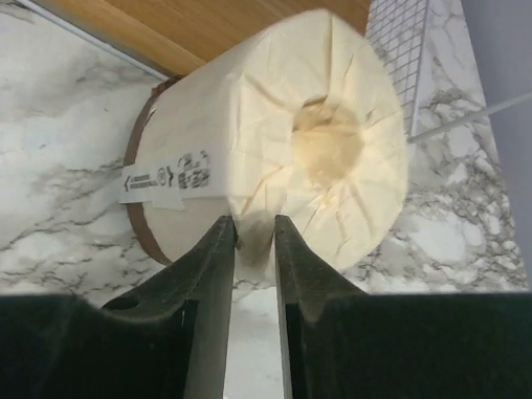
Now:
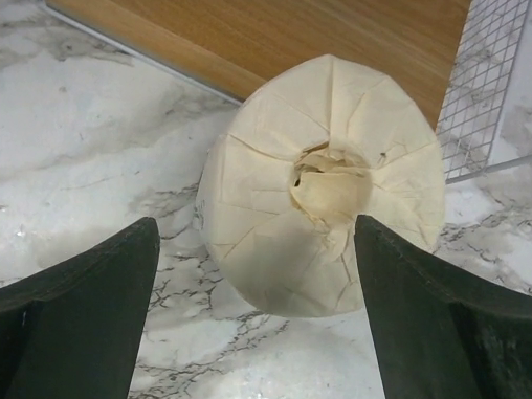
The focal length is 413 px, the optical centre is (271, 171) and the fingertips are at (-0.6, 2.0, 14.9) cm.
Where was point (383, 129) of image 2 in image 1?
[369, 90]
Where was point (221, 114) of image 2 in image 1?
[142, 87]
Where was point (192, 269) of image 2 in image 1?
[114, 259]
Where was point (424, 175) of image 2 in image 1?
[397, 138]
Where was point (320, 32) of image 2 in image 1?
[243, 13]
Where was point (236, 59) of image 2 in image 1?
[158, 27]
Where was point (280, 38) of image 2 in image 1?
[204, 12]
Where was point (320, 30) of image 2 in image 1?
[243, 11]
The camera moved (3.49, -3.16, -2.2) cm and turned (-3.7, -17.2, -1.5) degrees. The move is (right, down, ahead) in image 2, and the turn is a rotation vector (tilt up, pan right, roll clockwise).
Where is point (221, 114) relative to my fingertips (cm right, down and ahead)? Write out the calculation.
In image 1: (142, 87)
Lens distortion: small
With the camera's turn undone = (142, 87) rotated by (3.7, 17.2, 1.5) degrees = (272, 61)
Disparity in y = 61 − 114 = -53 px
Pixels from centre = 61 − 171 = -110 px
Depth = (focal length × move down − pixels from centre × move ahead) / disparity = (413 × (-3.16) − (-110) × (-2.2)) / (-53) = (-1305.08 − 242) / (-53) = -1547.08 / (-53) = 29.2 cm
Right of the camera = (x − centre x) × depth / focal length = (221 − 271) × 29.2 / 413 = -3.5 cm
Down from the camera = (y − centre y) × depth / focal length = (114 − 171) × 29.2 / 413 = -4.0 cm
Offset = (right, down, depth) − fingertips = (-3.5, -4.0, 29.2) − (-0.6, 2.0, 14.9) = (-2.9, -6.0, 14.3) cm
Is that point where the fingertips would close? no
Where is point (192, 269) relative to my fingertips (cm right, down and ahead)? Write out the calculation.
In image 1: (114, 259)
Lens distortion: small
With the camera's turn undone = (114, 259) rotated by (3.7, 17.2, 1.5) degrees = (244, 224)
Disparity in x = 244 − 192 = 52 px
Pixels from centre = 244 − 271 = -27 px
Depth = (focal length × move right − pixels from centre × move ahead) / disparity = (413 × 3.49 − (-27) × (-2.2)) / 52 = (1441.37 − 59.4) / 52 = 1381.97 / 52 = 26.6 cm
Right of the camera = (x − centre x) × depth / focal length = (192 − 271) × 26.6 / 413 = -5.1 cm
Down from the camera = (y − centre y) × depth / focal length = (269 − 171) × 26.6 / 413 = 6.3 cm
Offset = (right, down, depth) − fingertips = (-5.1, 6.3, 26.6) − (-0.6, 2.0, 14.9) = (-4.5, 4.3, 11.7) cm
Is that point where the fingertips would close? no
